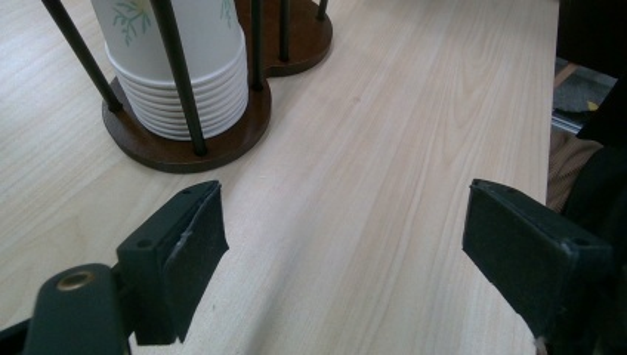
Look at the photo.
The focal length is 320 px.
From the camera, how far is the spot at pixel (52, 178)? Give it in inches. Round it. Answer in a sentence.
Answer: The spot at pixel (52, 178) has a depth from the camera of 7in.
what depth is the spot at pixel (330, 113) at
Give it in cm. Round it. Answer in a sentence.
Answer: The camera is separated from the spot at pixel (330, 113) by 24cm.
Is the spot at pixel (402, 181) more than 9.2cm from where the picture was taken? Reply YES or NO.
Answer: YES
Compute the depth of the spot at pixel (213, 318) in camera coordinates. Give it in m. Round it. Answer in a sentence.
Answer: The spot at pixel (213, 318) appears at a camera distance of 0.16m.
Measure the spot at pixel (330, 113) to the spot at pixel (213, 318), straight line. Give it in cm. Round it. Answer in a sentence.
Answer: A string stretched from the spot at pixel (330, 113) to the spot at pixel (213, 318) would measure 15cm.
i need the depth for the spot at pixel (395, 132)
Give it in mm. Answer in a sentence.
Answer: From where the picture was taken, the spot at pixel (395, 132) is about 235mm away.
